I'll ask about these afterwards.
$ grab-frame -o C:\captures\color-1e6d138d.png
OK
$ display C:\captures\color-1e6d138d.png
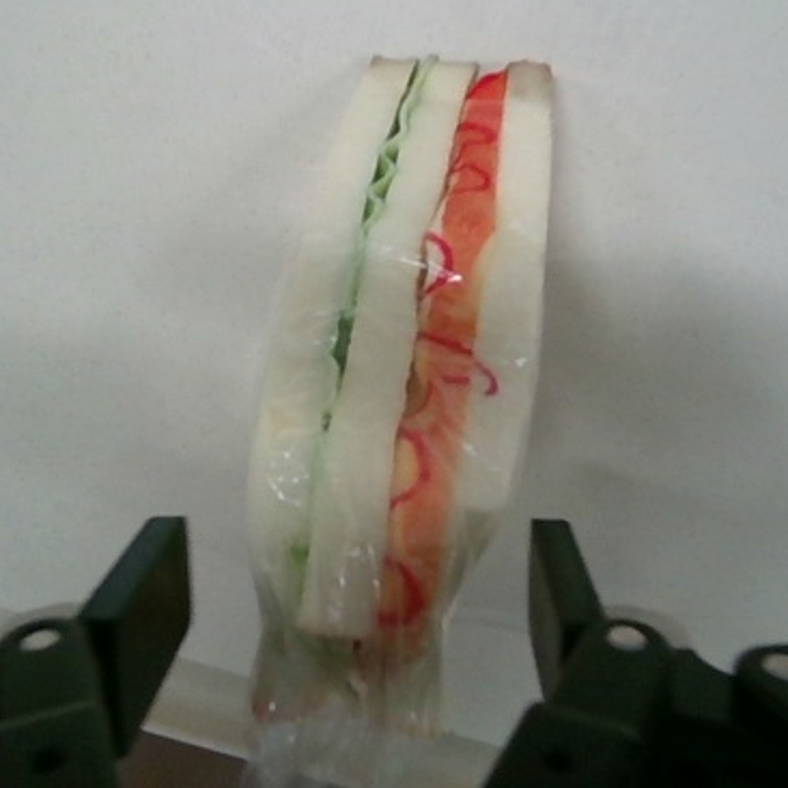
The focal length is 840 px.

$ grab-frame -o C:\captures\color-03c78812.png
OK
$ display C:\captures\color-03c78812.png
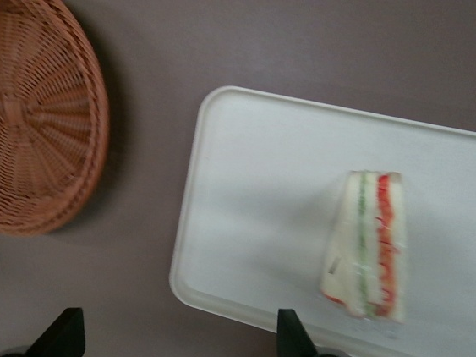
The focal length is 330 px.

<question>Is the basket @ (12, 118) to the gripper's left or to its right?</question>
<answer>left</answer>
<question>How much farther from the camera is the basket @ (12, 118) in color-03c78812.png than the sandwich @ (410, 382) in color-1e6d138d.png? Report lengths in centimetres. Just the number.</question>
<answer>24.8</answer>
